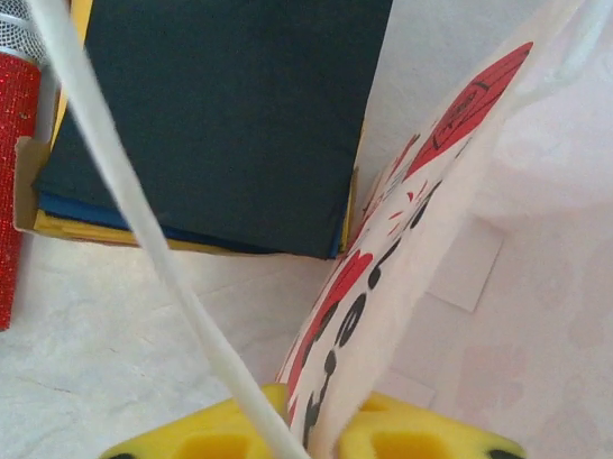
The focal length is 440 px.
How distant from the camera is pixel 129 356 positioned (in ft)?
1.032

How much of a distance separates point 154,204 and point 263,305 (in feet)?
0.351

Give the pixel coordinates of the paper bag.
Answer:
[401,273]

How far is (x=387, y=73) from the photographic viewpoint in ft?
1.192

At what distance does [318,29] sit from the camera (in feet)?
1.002

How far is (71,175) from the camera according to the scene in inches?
11.35

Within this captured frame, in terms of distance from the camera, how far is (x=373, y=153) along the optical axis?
0.352 m

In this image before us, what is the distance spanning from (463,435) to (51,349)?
1.066 ft

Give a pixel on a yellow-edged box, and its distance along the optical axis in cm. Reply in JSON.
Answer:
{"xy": [75, 232], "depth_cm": 28.8}

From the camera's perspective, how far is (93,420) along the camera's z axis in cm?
30.6

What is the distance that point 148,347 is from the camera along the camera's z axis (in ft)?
1.038

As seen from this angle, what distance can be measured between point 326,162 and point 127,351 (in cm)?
19.6

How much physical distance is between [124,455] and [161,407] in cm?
27.8

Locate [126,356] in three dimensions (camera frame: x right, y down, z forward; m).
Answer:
(-0.130, 0.092, 0.314)

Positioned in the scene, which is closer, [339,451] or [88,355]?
[339,451]

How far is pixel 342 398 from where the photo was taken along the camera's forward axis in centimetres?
7.7

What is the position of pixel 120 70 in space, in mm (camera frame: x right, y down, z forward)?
(-127, -109, 301)

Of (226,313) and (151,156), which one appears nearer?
(151,156)

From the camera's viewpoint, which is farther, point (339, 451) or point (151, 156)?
point (151, 156)
